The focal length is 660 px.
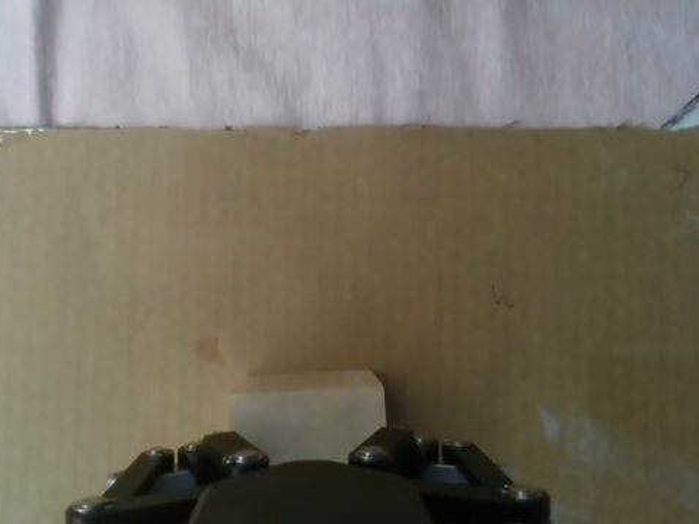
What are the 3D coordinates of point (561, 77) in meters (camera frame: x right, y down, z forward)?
(0.103, -0.090, 0.325)

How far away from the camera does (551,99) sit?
1.064 ft

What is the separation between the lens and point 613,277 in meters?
0.32

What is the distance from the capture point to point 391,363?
307 mm

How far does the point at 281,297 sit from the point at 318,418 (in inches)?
4.05

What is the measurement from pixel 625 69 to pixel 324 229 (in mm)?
167

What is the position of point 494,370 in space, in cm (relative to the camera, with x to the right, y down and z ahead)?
(6.7, 5.0, 30.9)

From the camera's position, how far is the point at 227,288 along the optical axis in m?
0.30

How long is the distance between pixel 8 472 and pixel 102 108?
174 mm

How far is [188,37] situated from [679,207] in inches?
9.80

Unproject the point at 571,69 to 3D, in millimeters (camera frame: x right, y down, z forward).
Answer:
(108, -94, 326)

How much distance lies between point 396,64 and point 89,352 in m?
0.20

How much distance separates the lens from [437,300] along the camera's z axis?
310 mm

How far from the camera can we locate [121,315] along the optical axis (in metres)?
0.30

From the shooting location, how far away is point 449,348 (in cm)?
30.9

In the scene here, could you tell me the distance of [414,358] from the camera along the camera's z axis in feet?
1.01

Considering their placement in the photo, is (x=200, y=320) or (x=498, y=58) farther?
(x=498, y=58)

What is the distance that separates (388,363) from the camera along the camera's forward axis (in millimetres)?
307

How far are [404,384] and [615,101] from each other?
171 millimetres
